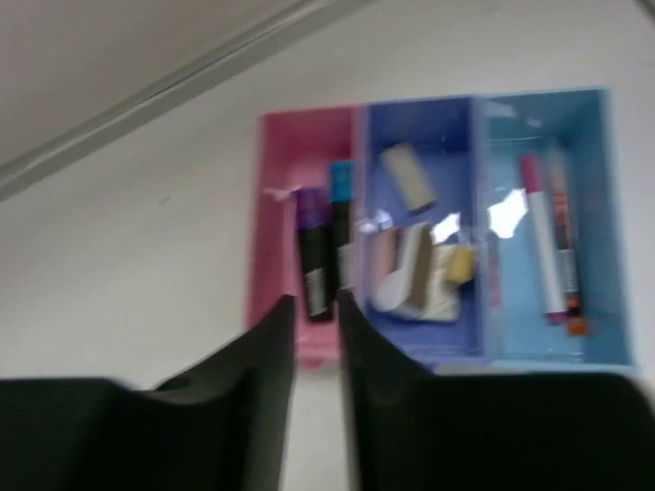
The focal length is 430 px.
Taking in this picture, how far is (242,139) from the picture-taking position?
386 mm

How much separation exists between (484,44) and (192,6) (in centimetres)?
25.1

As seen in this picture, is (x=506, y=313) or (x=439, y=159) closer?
(x=506, y=313)

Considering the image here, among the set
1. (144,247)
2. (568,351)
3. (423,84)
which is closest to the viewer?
(568,351)

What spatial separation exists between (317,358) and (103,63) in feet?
1.063

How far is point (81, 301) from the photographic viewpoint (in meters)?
0.387

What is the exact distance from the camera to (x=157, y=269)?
1.234 ft

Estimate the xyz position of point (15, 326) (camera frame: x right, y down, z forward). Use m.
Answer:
(-0.293, 0.076, 0.397)

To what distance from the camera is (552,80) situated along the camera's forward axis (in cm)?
33.4

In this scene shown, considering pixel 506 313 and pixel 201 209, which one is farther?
pixel 201 209

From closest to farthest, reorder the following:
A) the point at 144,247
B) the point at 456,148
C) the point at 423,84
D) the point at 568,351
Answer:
the point at 568,351, the point at 456,148, the point at 423,84, the point at 144,247

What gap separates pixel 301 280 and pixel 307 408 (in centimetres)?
9.8

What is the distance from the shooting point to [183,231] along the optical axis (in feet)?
1.243

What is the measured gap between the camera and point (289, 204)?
0.340 metres

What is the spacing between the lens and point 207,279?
363 mm

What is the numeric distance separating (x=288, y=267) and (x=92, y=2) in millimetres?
256

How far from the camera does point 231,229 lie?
368 millimetres

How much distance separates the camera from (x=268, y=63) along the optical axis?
1.307 ft

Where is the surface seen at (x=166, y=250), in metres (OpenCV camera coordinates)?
(-0.143, 0.004, 0.378)

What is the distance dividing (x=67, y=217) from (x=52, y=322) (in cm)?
10.1

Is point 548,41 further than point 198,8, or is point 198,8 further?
point 198,8

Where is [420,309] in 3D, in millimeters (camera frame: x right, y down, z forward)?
(62, 43, 283)

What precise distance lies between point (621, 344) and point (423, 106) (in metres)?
0.186
